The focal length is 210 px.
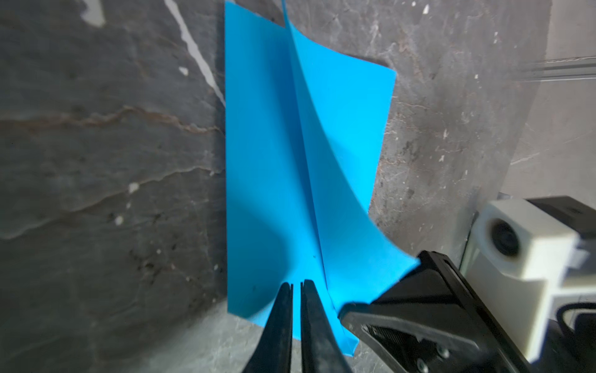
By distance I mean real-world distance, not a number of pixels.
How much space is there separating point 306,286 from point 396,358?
0.367 ft

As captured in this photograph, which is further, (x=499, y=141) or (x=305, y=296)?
(x=499, y=141)

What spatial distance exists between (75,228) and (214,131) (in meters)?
0.04

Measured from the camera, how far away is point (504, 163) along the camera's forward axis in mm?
471

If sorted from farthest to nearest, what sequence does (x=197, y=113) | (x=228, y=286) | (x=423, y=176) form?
(x=423, y=176) > (x=228, y=286) > (x=197, y=113)

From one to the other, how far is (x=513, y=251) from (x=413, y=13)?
137 mm

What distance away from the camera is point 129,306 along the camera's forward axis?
6.7cm

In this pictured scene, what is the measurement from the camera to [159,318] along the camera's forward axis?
0.243 feet

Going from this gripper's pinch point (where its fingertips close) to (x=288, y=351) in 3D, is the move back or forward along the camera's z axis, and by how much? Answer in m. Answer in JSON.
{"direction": "back", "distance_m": 0.029}

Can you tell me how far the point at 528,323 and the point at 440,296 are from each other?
41mm

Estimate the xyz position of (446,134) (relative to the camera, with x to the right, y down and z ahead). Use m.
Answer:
(0.147, -0.039, 0.204)

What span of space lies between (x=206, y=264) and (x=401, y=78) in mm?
144

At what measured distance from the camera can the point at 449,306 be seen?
137mm

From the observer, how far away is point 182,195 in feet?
0.23

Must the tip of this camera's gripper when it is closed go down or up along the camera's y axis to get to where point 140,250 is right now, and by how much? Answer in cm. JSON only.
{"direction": "up", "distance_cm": 2.9}

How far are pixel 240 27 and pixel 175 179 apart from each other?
0.165 feet

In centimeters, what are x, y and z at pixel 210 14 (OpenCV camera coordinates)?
(-2.6, -4.5, 6.2)

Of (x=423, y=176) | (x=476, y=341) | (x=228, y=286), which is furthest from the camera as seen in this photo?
(x=423, y=176)

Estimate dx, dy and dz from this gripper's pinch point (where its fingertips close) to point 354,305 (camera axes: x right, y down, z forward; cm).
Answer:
(3.9, 2.9, 4.5)

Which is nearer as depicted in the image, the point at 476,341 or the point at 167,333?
the point at 167,333

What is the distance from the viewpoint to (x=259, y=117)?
7.6 cm

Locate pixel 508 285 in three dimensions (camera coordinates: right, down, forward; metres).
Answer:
(0.131, 0.063, 0.128)

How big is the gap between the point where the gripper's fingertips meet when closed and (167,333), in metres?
0.05

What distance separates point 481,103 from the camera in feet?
0.83

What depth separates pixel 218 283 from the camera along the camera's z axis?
86 millimetres

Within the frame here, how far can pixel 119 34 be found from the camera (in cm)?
5.1
